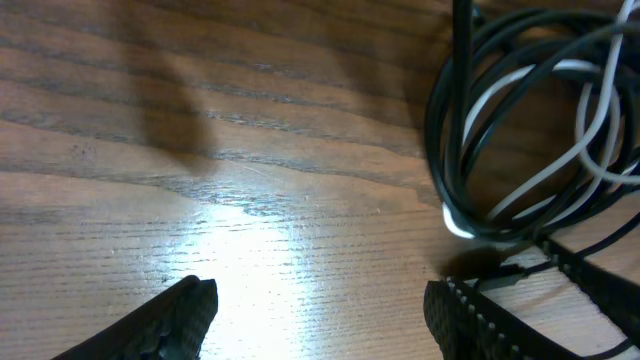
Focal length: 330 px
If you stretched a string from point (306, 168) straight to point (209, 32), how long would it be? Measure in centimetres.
6.1 cm.
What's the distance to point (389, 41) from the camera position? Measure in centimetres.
12.5 cm.
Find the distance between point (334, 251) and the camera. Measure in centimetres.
15.4 cm.
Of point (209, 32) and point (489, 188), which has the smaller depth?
Point (209, 32).
